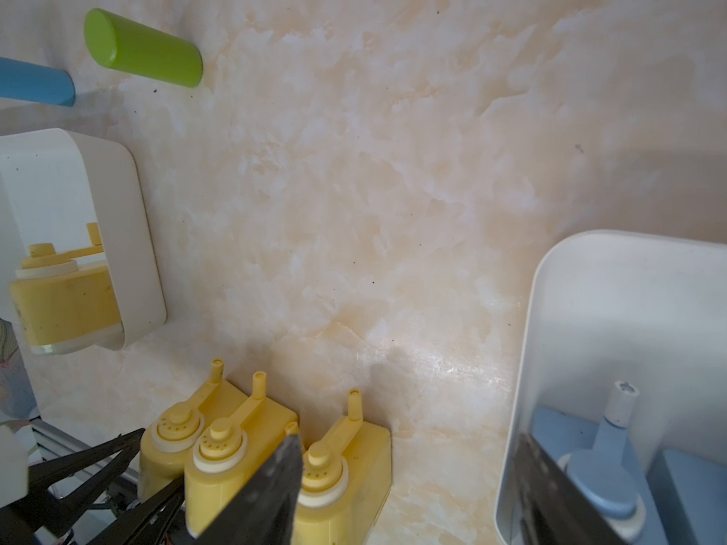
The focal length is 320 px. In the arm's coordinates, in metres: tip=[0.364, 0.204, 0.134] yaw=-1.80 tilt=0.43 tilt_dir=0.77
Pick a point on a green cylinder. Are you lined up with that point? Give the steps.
Green cylinder: pixel (126, 46)
Going straight down, the gripper lands at: (478, 315)
Error right in the image ≈ -0.213 m
Error up in the image ≈ 0.153 m
Image right, in the arm's axes = (cos(yaw), sin(yaw)) = (cos(-1.80), sin(-1.80)) = (-0.227, -0.974)
Image up, in the arm's axes = (-sin(yaw), cos(yaw)) = (0.974, -0.227)
Move = error right × image right + error up × image up = -0.213 × (-0.227, -0.974) + 0.153 × (0.974, -0.227) = (0.197, 0.173) m
Target = tip + move = (0.364, 0.204) + (0.197, 0.173) = (0.561, 0.377) m
Length of the move = √(0.197² + 0.173²) = 0.262 m
Lined up (within 0.02 m)? 0.262 ≥ 0.02, so no
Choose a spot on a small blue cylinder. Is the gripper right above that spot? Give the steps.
Small blue cylinder: pixel (31, 86)
Going straight down, the gripper lands at: (478, 315)
Error right in the image ≈ -0.384 m
Error up in the image ≈ 0.153 m
Image right, in the arm's axes = (cos(yaw), sin(yaw)) = (cos(-1.80), sin(-1.80)) = (-0.227, -0.974)
Image up, in the arm's axes = (-sin(yaw), cos(yaw)) = (0.974, -0.227)
Move = error right × image right + error up × image up = -0.384 × (-0.227, -0.974) + 0.153 × (0.974, -0.227) = (0.236, 0.339) m
Target = tip + move = (0.364, 0.204) + (0.236, 0.339) = (0.600, 0.543) m
Length of the move = √(0.236² + 0.339²) = 0.413 m
Lined up (within 0.02 m)? 0.413 ≥ 0.02, so no
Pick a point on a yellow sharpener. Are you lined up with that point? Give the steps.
Yellow sharpener: pixel (167, 440)
Going straight down, the gripper lands at: (478, 315)
Error right in the image ≈ -0.217 m
Error up in the image ≈ -0.101 m
Image right, in the arm's axes = (cos(yaw), sin(yaw)) = (cos(-1.80), sin(-1.80)) = (-0.227, -0.974)
Image up, in the arm's axes = (-sin(yaw), cos(yaw)) = (0.974, -0.227)
Move = error right × image right + error up × image up = -0.217 × (-0.227, -0.974) + (-0.101) × (0.974, -0.227) = (-0.049, 0.234) m
Target = tip + move = (0.364, 0.204) + (-0.049, 0.234) = (0.315, 0.438) m
Length of the move = √((-0.049)² + 0.234²) = 0.239 m
Lined up (within 0.02 m)? 0.239 ≥ 0.02, so no
